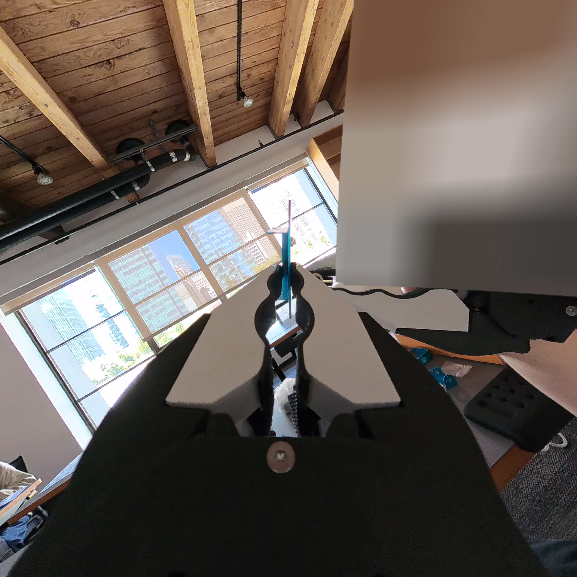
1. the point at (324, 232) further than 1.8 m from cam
yep
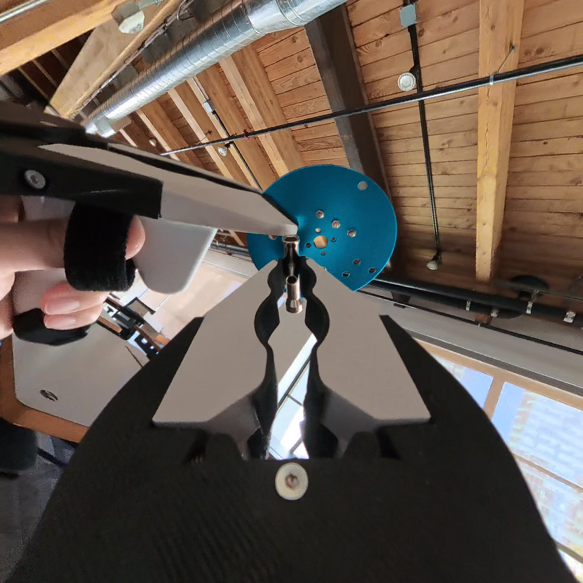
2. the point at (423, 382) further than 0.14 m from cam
nope
